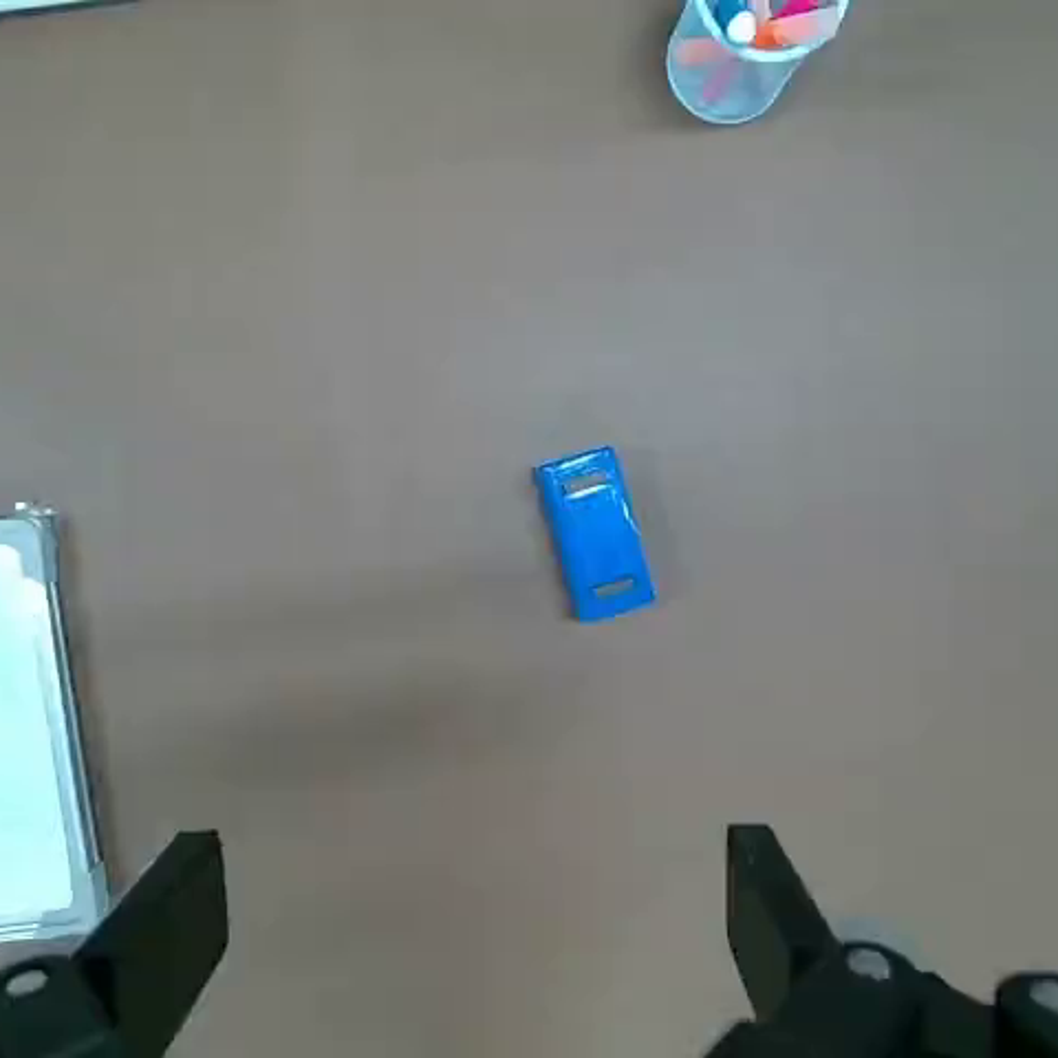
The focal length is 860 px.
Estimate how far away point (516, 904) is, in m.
0.61
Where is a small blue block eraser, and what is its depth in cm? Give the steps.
Pixel: (583, 490)
Opposite edges: (572, 454), (618, 613)
Span in pixels = √((618 − 572)² + (613 − 454)²) = 166 px
Physical span ≈ 10.8 cm
Distance from the camera = focal length × physical span ÷ span in pixels = 860 × 10.8 ÷ 166 = 56.0 cm
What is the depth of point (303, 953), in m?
0.61
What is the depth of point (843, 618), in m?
0.59
